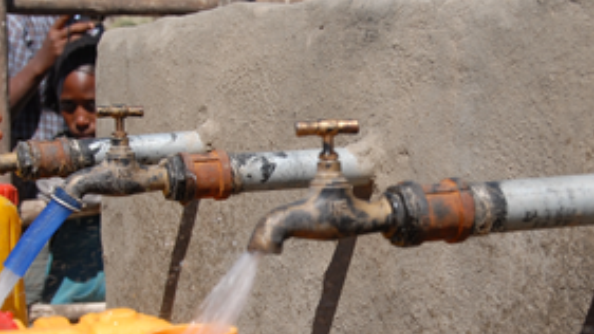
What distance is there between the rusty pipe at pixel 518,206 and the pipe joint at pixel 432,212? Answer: Taking depth into account, the rusty pipe at pixel 518,206 and the pipe joint at pixel 432,212 are 5.1cm apart.
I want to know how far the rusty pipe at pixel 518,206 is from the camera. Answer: The picture puts the rusty pipe at pixel 518,206 at a depth of 87.7cm.
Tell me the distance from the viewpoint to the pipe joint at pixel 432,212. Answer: The pipe joint at pixel 432,212 is at a depth of 86.1cm.
